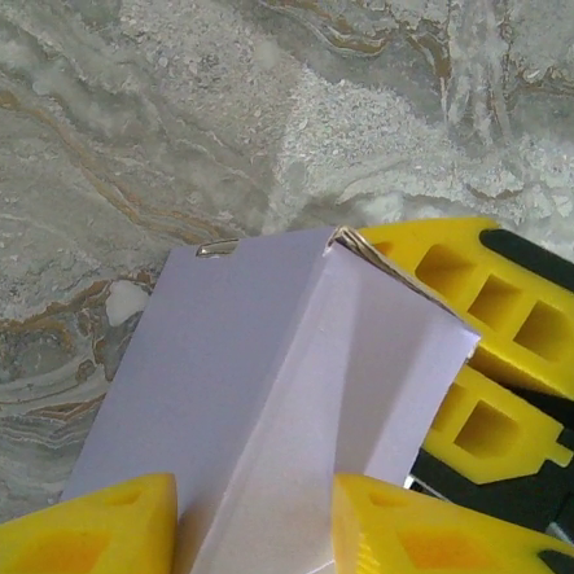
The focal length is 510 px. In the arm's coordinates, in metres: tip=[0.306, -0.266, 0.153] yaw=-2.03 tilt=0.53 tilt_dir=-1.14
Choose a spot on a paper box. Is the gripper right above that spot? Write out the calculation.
Paper box: at (275, 342)
Where the gripper would land: (253, 503)
Gap right in the image ~ 0.005 m
Gap up in the image ~ 0.029 m
Image right, in the arm's axes = (cos(yaw), sin(yaw)) = (cos(-2.03), sin(-2.03)) = (-0.443, -0.896)
Image up, in the arm's axes = (-sin(yaw), cos(yaw)) = (0.896, -0.443)
Move = gap right * image right + gap up * image up = 0.005 * (-0.443, -0.896) + 0.029 * (0.896, -0.443) = (0.024, -0.017) m
Goal = tip + move = (0.306, -0.266) + (0.024, -0.017) = (0.330, -0.283) m
Length of the move = sqrt(0.024**2 + (-0.017)**2) = 0.029 m
Lined up (within 0.02 m)? 0.029 >= 0.02, so no
